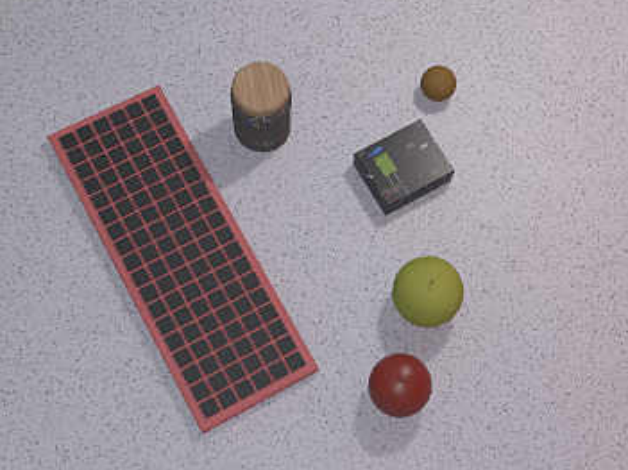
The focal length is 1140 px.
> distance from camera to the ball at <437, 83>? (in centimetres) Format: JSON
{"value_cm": 122.6}
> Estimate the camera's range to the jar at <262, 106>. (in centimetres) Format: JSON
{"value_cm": 114.1}
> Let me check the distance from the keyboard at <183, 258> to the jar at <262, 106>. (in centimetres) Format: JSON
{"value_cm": 17.7}
